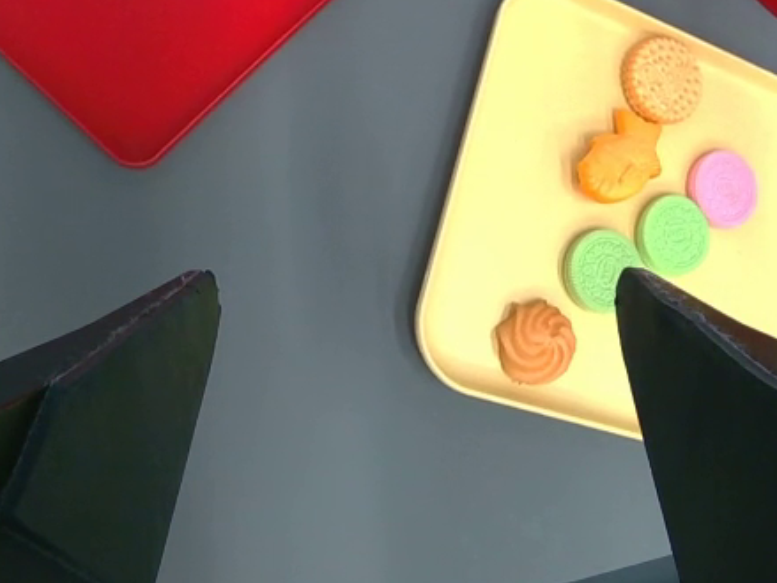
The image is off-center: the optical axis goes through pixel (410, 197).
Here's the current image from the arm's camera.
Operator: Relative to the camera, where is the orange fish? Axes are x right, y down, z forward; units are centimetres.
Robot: [10.6, -1.9, 35.7]
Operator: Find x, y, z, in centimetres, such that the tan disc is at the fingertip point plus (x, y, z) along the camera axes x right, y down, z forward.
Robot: [13.7, -8.4, 22.9]
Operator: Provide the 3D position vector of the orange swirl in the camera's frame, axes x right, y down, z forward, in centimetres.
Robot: [6.1, 6.9, 33.9]
